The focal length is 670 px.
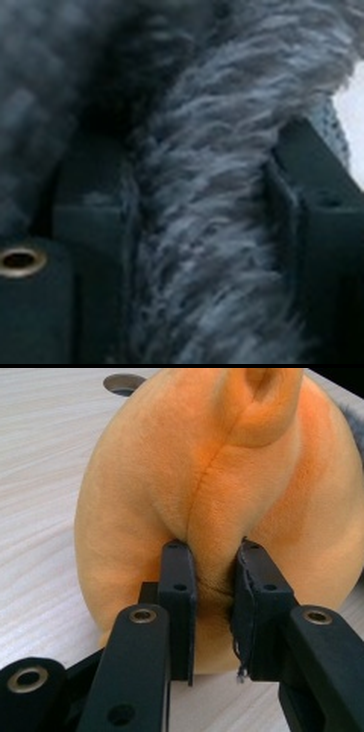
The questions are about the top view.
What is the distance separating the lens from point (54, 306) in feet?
0.22

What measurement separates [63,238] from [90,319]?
1.0 centimetres

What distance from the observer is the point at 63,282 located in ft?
0.23

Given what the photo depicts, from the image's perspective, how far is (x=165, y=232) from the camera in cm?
8.4

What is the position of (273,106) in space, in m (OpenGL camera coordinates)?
(0.012, 0.010, -0.091)

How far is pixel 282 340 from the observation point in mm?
79

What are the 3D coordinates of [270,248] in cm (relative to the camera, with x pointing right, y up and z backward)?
(1.0, -0.8, -8.4)

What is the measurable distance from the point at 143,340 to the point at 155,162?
0.074 feet

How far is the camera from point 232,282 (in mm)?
81

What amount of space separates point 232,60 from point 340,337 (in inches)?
1.46

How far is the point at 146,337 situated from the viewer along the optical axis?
0.266 ft

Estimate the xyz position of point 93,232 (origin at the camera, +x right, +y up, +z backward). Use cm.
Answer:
(-1.0, -0.6, -7.7)

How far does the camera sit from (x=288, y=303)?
0.08m

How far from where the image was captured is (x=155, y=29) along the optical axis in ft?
0.29

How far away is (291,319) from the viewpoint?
8.1 centimetres

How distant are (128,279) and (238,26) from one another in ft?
0.12
